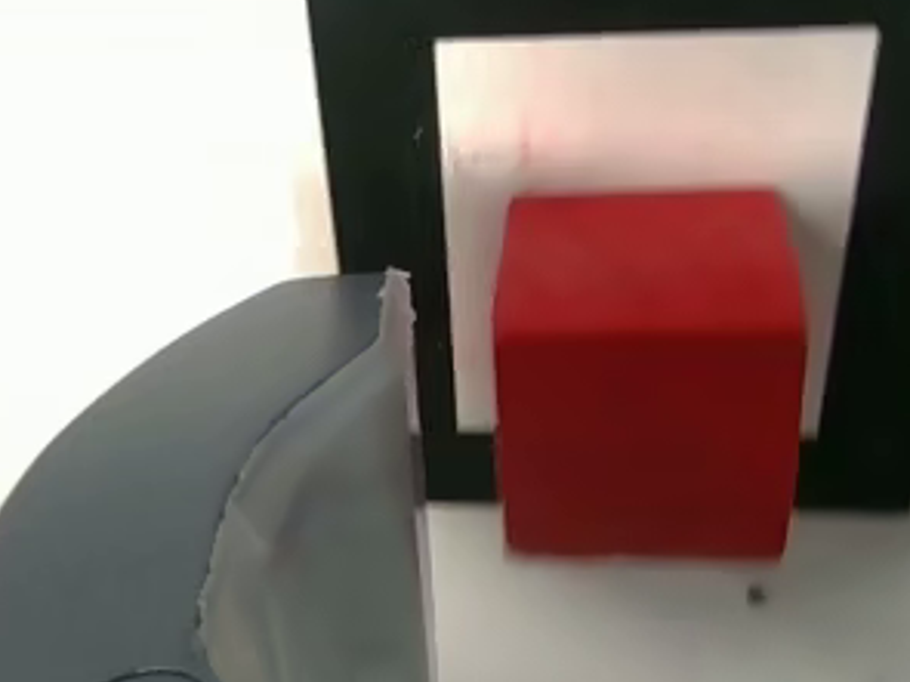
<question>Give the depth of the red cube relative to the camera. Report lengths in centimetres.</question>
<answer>15.4 cm.</answer>
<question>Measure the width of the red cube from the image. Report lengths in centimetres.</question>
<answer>3.8 cm.</answer>
